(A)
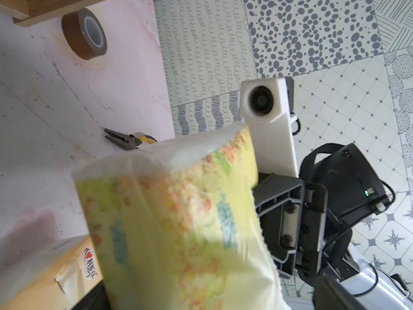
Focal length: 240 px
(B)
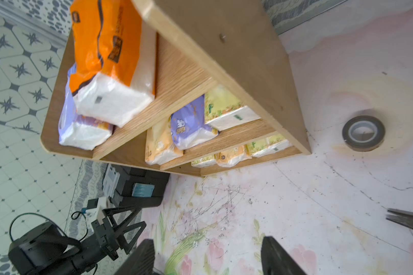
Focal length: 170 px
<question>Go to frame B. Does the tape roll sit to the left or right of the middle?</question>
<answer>Right</answer>
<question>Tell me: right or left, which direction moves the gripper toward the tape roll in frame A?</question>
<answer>Left</answer>
